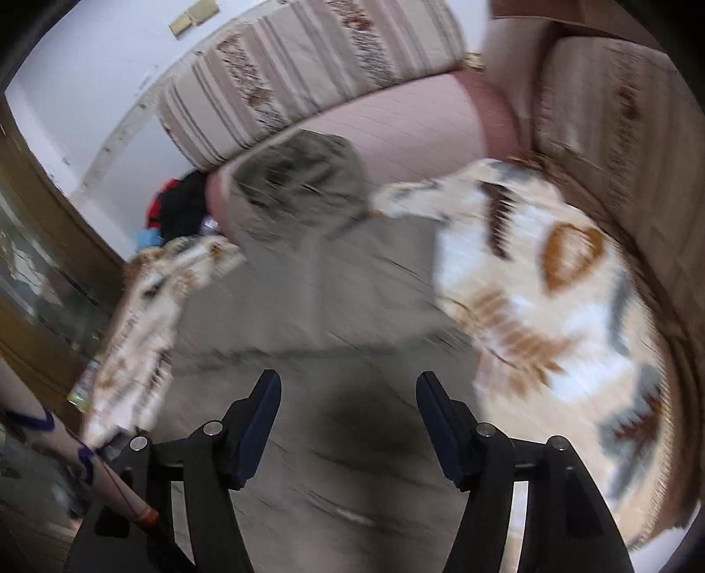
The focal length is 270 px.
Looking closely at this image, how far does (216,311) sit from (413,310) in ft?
0.988

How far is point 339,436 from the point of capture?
0.251 metres

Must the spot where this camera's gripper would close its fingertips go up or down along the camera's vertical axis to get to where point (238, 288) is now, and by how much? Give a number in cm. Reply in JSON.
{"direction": "up", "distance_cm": 6.2}

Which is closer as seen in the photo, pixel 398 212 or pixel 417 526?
pixel 417 526

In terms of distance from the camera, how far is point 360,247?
34.2 cm

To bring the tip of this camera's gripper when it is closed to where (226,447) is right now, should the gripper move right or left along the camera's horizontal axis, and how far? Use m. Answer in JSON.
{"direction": "left", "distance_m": 0.039}

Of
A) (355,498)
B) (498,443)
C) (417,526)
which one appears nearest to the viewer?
(498,443)

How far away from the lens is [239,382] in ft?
1.150

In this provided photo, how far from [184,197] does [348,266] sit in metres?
0.734

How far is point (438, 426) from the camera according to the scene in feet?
0.288

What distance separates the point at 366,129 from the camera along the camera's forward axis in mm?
485

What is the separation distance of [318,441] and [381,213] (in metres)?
0.408

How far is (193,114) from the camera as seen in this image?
466 mm

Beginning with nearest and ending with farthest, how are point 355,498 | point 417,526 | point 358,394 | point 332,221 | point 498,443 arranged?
point 498,443 → point 417,526 → point 355,498 → point 358,394 → point 332,221

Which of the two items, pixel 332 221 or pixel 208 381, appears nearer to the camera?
pixel 208 381

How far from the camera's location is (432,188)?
1.624 ft

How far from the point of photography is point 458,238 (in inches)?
15.19

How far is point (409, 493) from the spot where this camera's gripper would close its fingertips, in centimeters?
15.4

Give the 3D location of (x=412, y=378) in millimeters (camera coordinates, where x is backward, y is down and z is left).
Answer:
(-260, 74, -64)

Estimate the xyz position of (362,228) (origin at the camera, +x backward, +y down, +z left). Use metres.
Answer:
(-0.362, -0.104, -0.019)

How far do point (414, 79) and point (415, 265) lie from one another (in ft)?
1.606

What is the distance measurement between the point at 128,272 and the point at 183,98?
2.394 feet

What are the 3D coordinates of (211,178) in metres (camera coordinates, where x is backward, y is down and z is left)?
(-0.631, -0.353, 0.382)

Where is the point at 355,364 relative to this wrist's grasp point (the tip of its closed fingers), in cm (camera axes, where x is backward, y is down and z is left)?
(-16.9, 3.1, -0.7)

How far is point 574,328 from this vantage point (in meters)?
0.239

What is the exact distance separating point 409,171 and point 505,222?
0.826ft

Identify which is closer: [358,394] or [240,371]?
[358,394]
